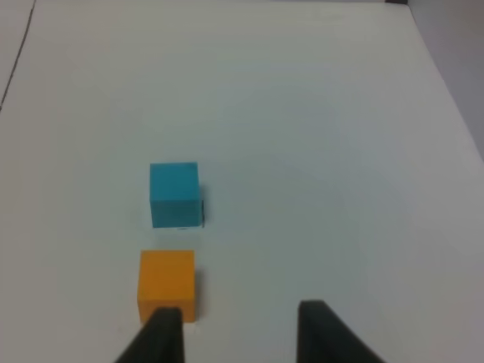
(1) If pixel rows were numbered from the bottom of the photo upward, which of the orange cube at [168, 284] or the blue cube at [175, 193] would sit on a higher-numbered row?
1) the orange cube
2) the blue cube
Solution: 2)
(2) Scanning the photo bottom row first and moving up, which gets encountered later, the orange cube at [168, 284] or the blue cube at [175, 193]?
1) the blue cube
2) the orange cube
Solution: 1)
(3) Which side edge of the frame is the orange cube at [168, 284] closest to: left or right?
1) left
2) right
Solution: 1)
